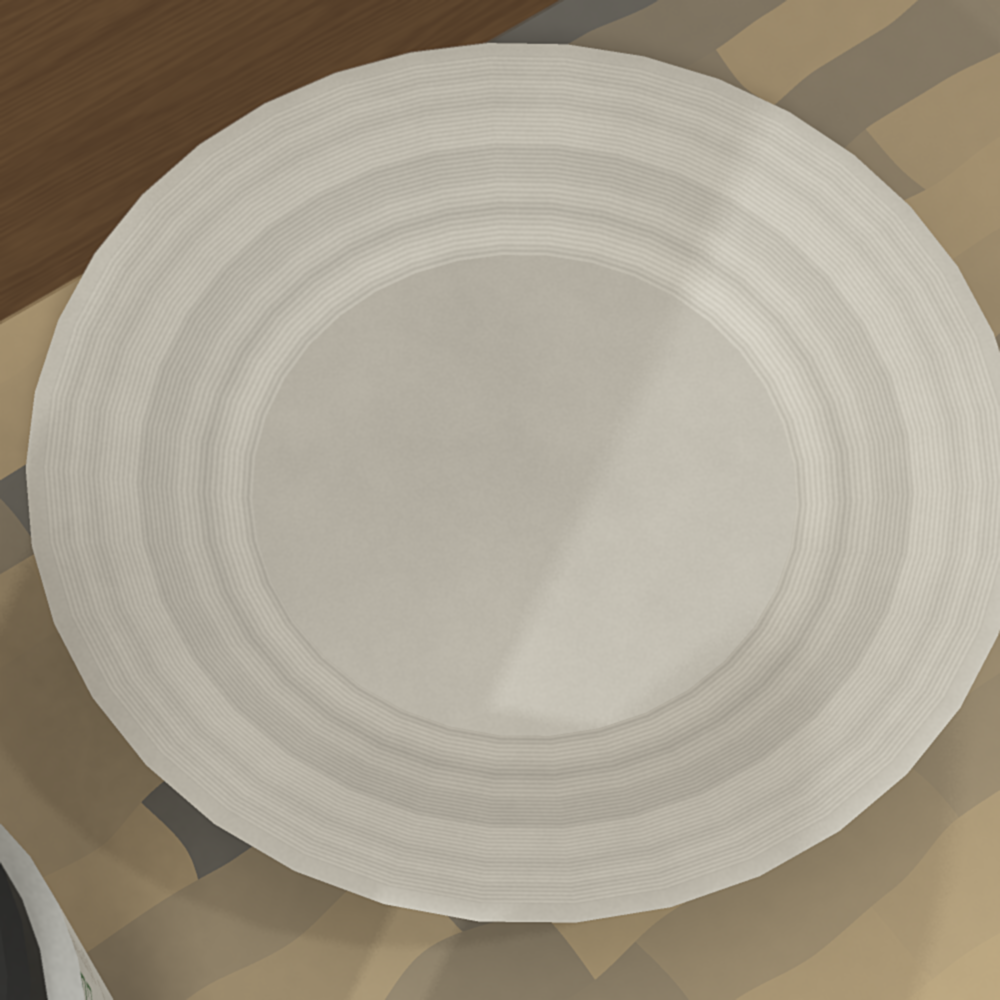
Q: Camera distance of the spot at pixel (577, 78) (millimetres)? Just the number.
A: 433
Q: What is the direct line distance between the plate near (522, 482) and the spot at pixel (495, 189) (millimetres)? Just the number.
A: 65
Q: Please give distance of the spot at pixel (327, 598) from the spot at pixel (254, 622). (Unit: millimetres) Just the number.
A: 15
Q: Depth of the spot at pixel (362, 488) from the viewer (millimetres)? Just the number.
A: 407
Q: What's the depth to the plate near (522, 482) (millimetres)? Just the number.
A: 409
